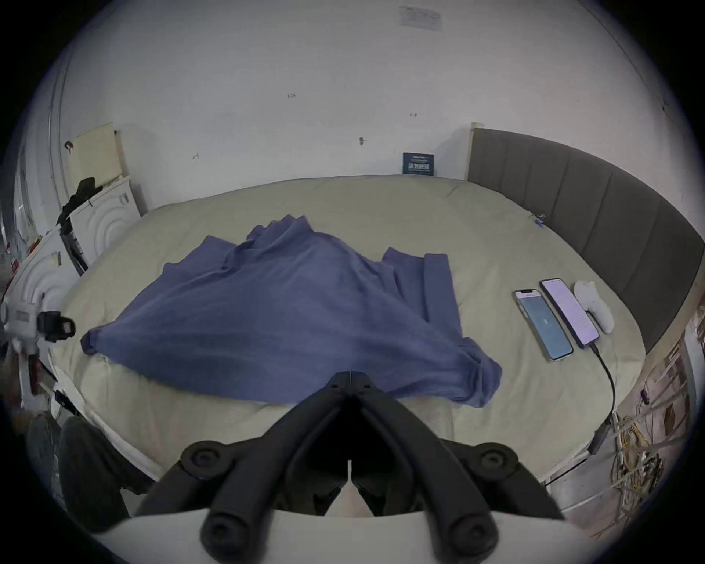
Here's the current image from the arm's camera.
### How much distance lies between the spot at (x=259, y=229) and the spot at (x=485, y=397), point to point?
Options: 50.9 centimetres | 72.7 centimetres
50.9 centimetres

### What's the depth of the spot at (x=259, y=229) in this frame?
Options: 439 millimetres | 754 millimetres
439 millimetres

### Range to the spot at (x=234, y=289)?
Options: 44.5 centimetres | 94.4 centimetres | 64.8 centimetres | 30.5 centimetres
30.5 centimetres

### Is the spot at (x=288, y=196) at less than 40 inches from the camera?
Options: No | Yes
Yes

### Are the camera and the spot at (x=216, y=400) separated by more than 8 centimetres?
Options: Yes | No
Yes

